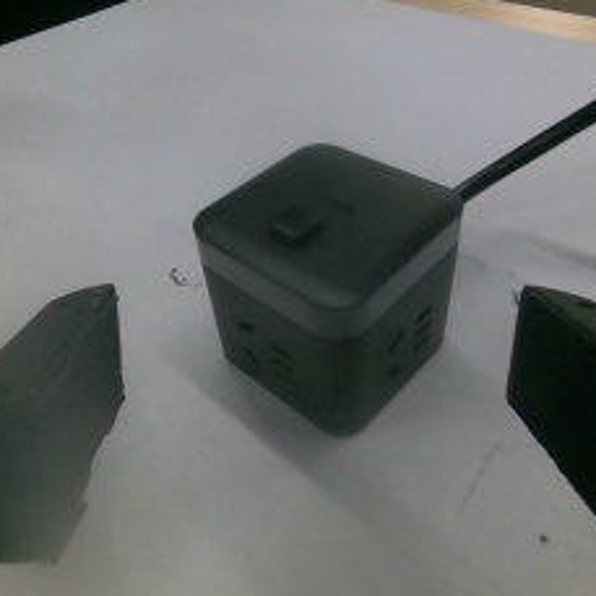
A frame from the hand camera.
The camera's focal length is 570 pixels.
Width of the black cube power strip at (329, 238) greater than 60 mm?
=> yes
